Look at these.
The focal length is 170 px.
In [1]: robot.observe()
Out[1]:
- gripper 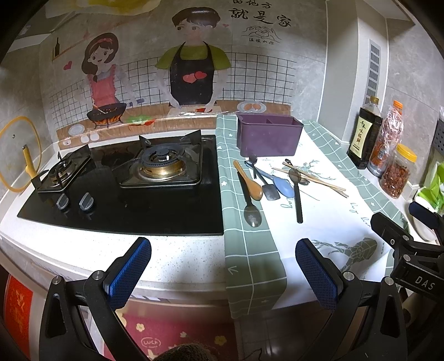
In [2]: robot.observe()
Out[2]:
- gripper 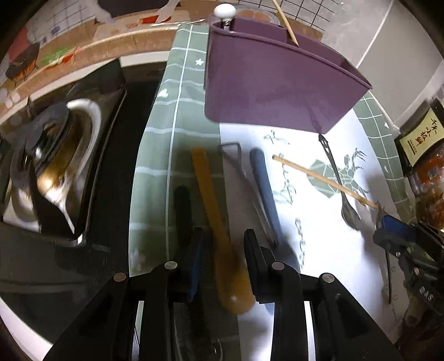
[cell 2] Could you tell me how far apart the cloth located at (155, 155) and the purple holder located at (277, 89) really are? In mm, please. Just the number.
129
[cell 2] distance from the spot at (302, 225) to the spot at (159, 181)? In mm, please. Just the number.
133
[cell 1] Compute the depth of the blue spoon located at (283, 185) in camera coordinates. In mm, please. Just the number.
366
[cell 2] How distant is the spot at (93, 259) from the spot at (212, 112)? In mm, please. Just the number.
179
